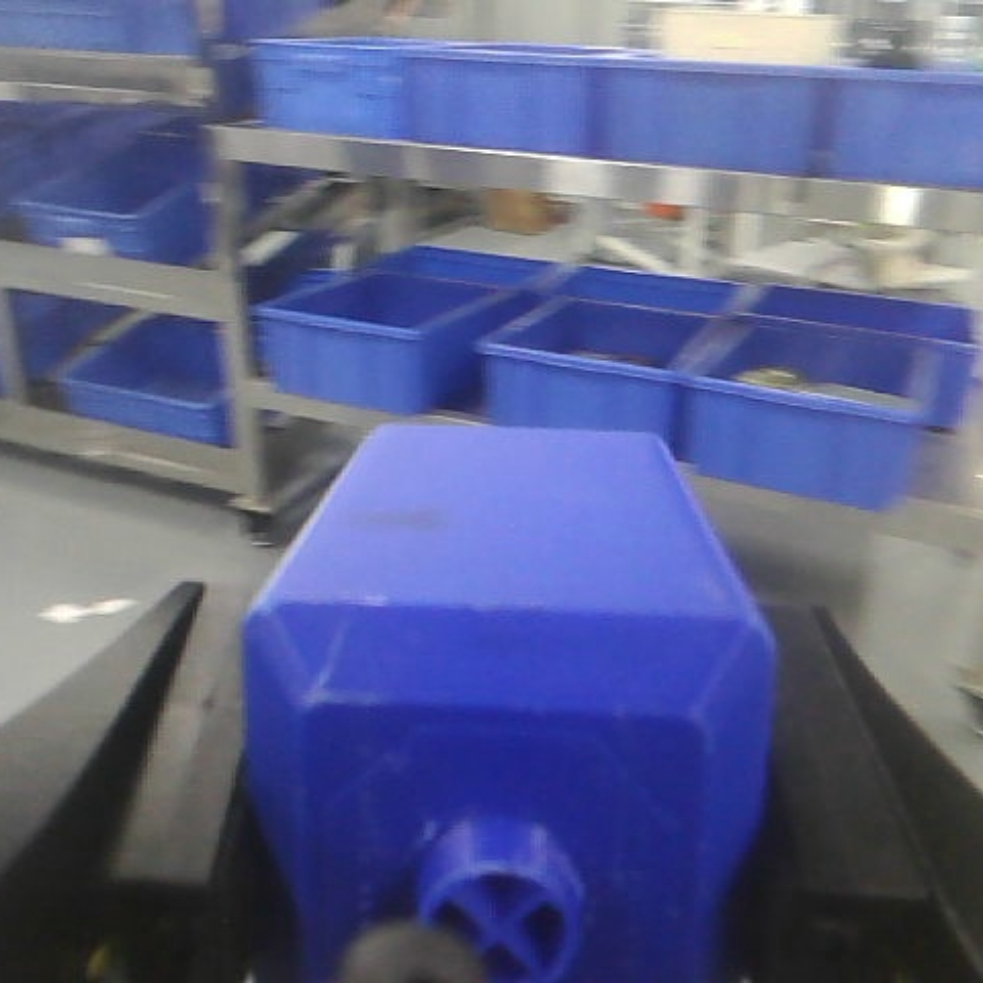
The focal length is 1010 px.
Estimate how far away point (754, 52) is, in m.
1.65
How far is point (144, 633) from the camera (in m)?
0.10
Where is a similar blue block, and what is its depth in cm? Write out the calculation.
Position in the image: (508, 697)
Endpoints: (246, 704), (771, 704)
Apparent span = 771 - 246 = 525 px
Real span ≈ 4.3 cm
Distance = focal length * real span / apparent span = 1010 * 4.3 / 525 = 8.3 cm
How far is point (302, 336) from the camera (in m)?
1.92
